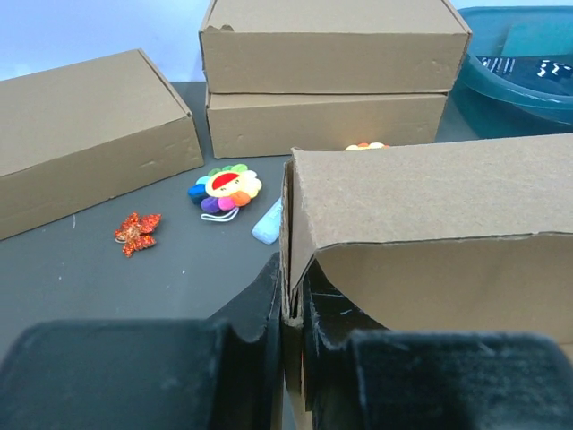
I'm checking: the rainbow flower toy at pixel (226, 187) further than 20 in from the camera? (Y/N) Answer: N
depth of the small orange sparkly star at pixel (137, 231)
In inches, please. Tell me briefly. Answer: 12.6 in from the camera.
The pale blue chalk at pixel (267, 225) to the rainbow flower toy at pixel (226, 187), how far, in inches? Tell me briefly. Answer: About 2.3 in.
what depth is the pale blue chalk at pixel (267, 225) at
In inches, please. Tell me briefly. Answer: Looks like 12.5 in.
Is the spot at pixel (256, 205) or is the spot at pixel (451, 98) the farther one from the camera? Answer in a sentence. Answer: The spot at pixel (451, 98) is farther.
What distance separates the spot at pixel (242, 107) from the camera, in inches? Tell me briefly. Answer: 14.2 in from the camera.
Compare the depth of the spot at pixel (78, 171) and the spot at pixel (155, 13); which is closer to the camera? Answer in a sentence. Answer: Pretty sure it's the spot at pixel (78, 171).
